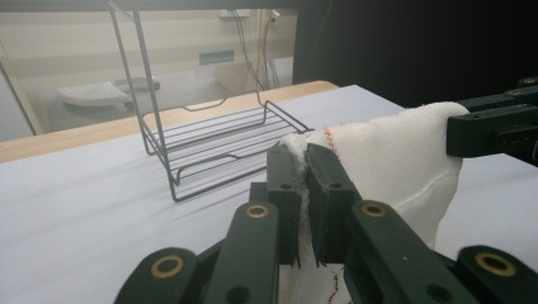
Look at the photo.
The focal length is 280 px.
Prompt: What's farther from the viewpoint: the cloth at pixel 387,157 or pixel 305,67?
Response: pixel 305,67

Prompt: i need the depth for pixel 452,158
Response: 0.157 m

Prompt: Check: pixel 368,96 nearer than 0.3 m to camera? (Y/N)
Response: N

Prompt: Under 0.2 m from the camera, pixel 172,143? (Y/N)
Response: N

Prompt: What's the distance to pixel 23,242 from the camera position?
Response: 0.259 m

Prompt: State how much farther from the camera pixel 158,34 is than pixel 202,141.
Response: 0.913 m

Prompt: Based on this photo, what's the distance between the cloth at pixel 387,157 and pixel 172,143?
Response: 0.342 m

